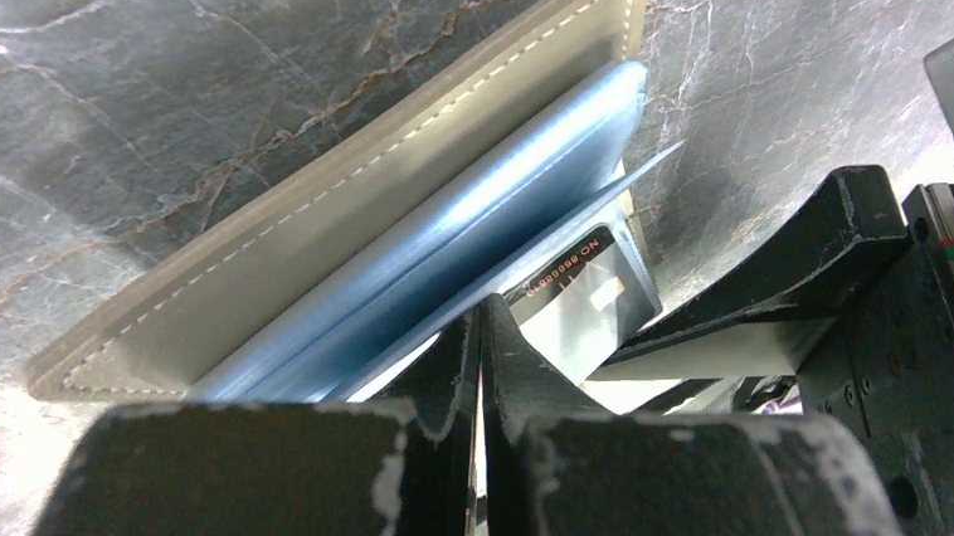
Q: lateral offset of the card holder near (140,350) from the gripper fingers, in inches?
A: Probably 2.6 in left.
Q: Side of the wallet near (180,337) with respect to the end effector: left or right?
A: Left.
